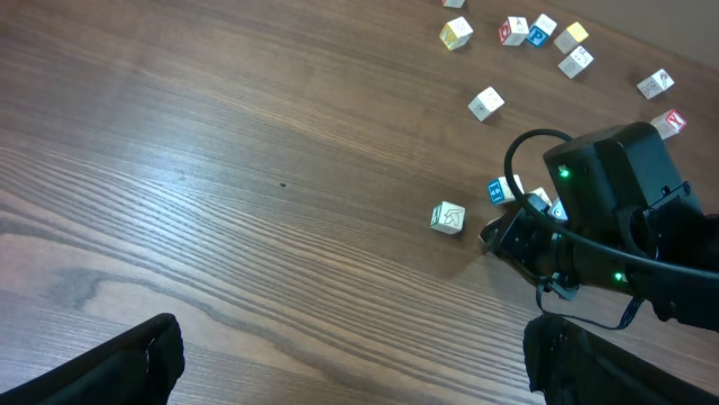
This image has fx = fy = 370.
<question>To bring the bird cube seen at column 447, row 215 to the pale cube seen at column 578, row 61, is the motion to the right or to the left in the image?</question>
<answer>Right.</answer>
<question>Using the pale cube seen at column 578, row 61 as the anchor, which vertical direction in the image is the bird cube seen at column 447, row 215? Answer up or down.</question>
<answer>Down.</answer>
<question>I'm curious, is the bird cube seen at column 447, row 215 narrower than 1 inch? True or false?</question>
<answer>False.</answer>
